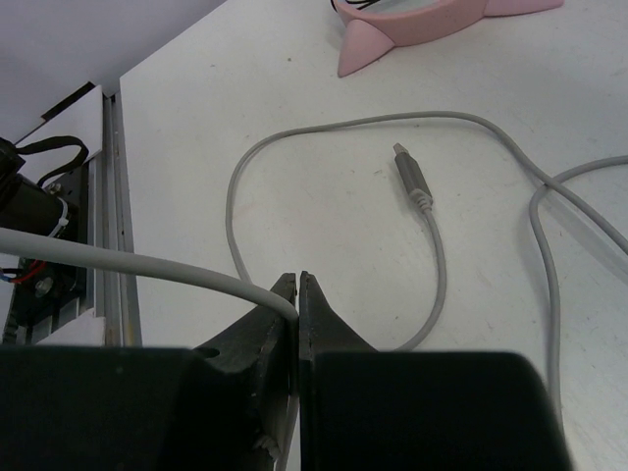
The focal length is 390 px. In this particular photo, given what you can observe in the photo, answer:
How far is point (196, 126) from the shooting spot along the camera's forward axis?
39.9 centimetres

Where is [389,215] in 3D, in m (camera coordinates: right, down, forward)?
(0.047, -0.016, 0.241)

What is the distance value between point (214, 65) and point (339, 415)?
19.61 inches

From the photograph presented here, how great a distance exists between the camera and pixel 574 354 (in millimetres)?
164

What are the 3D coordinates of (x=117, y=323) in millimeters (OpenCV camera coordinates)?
(-154, 64, 299)

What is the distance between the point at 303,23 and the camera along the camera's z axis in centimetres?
41.9

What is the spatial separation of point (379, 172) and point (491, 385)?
9.46 inches

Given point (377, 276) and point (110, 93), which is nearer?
point (377, 276)

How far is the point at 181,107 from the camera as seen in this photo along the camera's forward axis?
0.437 m

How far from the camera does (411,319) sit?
0.661ft

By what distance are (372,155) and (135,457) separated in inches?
10.35

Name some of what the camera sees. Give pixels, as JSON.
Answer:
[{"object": "cable", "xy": [334, 127]}]

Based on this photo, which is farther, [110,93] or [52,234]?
[110,93]

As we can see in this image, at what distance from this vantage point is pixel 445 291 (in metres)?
0.201

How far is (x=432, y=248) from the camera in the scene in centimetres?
21.8

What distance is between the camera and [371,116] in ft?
0.972

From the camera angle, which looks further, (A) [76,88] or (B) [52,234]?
(A) [76,88]

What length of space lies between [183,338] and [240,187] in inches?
4.99
